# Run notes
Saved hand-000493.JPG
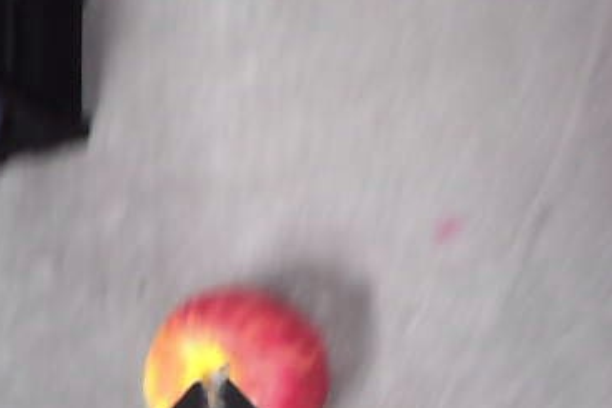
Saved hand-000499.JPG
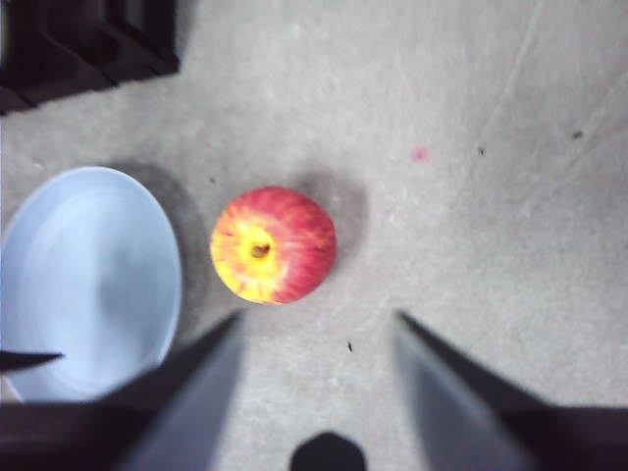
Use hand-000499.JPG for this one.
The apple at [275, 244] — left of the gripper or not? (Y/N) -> Y.
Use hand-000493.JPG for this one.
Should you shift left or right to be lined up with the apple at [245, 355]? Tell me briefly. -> Confirmed: right.
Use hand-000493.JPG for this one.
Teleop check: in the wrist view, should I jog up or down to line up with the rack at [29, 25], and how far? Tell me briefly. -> Just 1.6 inches up.
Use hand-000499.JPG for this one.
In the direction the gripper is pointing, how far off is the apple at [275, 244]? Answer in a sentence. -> I'd say 4.6 inches.
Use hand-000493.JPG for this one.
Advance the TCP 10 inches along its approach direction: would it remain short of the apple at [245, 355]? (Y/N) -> N.
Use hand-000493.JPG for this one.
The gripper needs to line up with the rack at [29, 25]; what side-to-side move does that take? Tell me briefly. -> 4.1 inches left to line up with the rack at [29, 25].
